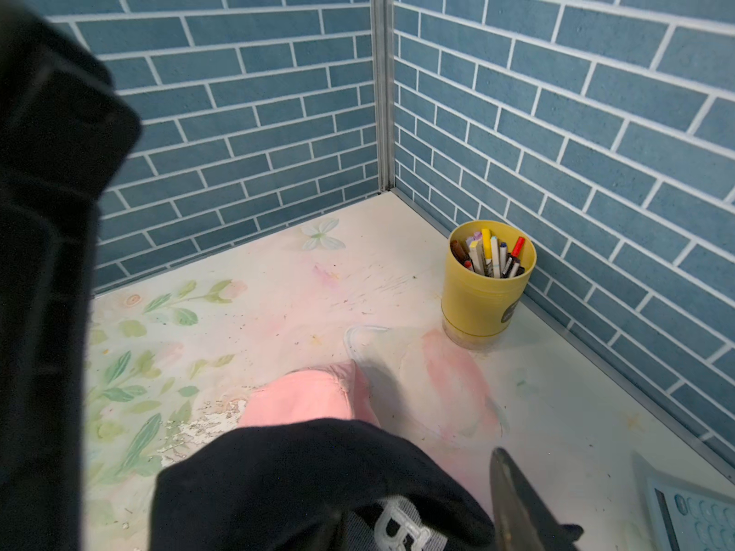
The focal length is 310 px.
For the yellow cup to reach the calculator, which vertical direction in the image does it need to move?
Down
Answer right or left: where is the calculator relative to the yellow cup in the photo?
Right
